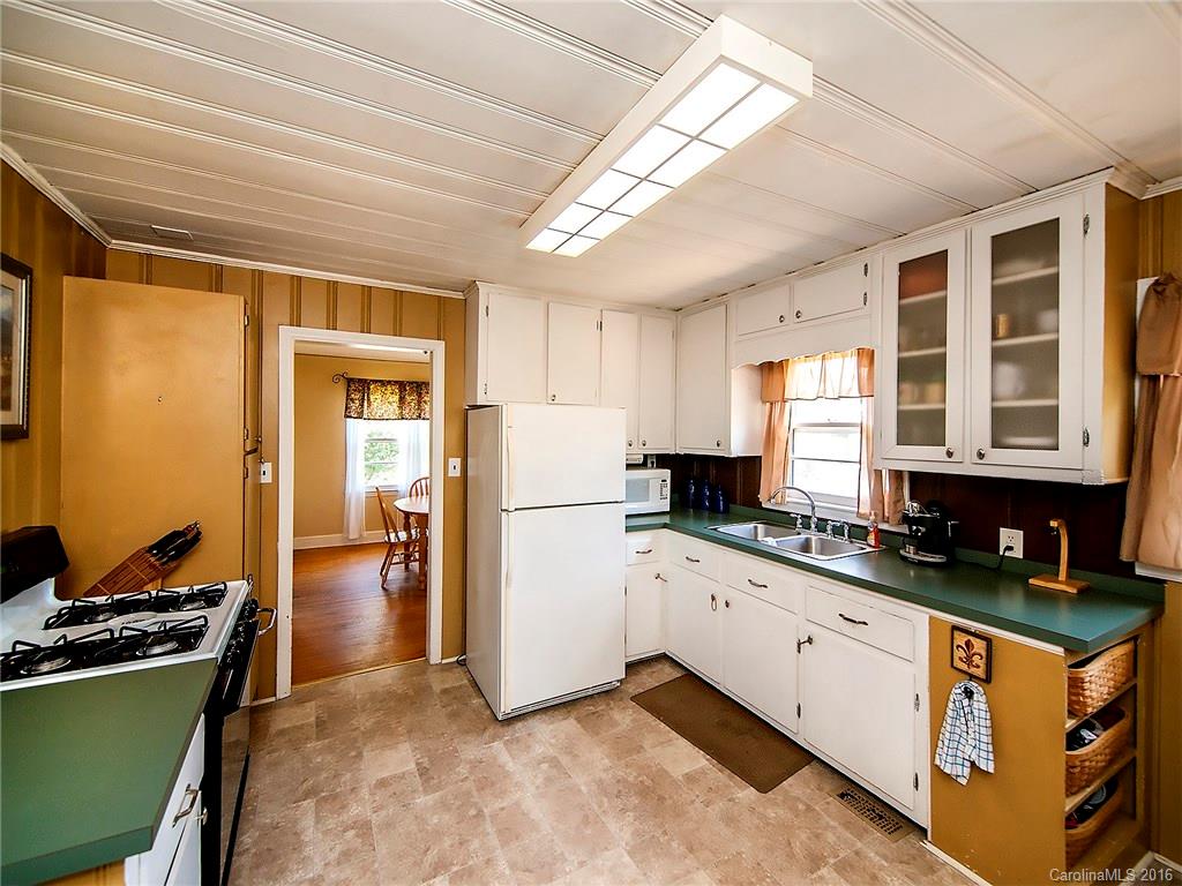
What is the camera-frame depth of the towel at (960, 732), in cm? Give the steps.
Edge pixels: (959, 682), (966, 785)
Actual size across the view: about 34.9 cm
Size in pixels = sqrt((966 - 959)^2 + (785 - 682)^2) = 103 px
Focal length: about 480 px
Distance from the camera = focal length * actual size / size in pixels = 480 * 34.9 / 103 = 162.6 cm
